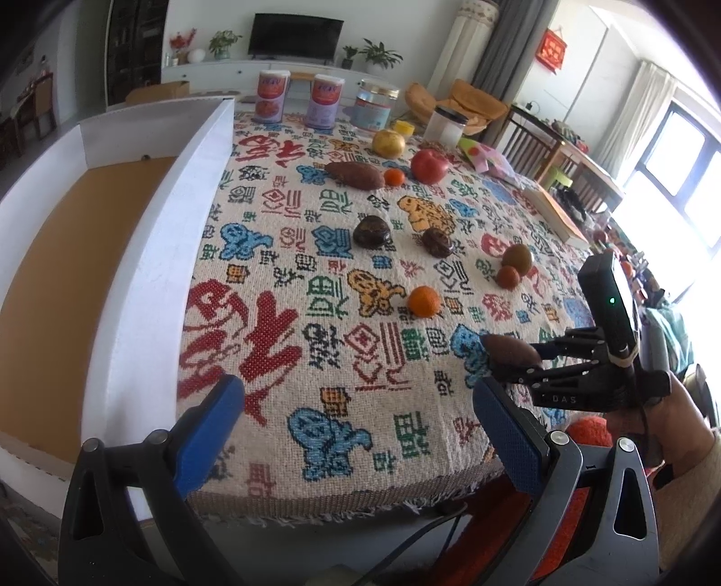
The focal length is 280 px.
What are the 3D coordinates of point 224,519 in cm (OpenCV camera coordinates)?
(-9.9, 16.4, 14.0)

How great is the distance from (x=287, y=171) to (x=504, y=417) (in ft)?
1.34

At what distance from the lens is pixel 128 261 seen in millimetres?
117

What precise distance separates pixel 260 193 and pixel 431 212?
0.25 m

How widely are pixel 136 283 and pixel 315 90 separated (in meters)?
0.53

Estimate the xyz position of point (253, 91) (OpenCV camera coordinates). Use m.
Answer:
(-1.012, -2.031, 2.034)

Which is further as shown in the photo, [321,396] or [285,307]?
[285,307]

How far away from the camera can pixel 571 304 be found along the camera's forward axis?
14.87 inches

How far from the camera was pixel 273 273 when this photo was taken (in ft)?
0.86

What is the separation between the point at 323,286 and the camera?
267mm

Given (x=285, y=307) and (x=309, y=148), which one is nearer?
(x=285, y=307)

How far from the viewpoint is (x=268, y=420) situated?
182mm

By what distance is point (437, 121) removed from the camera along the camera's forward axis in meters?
0.53

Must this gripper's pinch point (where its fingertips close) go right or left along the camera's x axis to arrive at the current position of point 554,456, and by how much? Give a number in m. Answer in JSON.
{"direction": "right", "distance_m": 0.059}

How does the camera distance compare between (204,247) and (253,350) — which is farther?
(204,247)

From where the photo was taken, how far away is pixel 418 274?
31.2cm

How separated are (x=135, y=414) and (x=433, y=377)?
22.8 cm

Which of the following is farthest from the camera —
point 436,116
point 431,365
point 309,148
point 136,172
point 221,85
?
point 221,85

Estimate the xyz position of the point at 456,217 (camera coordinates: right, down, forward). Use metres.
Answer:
(0.162, -0.132, 0.419)

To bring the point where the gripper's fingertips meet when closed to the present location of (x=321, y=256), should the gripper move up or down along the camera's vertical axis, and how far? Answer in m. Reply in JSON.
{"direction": "up", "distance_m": 0.079}

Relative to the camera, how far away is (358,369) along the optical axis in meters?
0.23

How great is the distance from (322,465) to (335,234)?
0.24 meters

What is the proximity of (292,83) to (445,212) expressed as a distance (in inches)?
101.96

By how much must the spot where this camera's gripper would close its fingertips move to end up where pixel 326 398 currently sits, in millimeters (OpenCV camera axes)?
(-24, 42, 73)

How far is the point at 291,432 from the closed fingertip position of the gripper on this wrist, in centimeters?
9.3

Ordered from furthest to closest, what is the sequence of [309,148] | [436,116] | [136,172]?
[436,116] → [309,148] → [136,172]

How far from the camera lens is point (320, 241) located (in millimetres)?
305
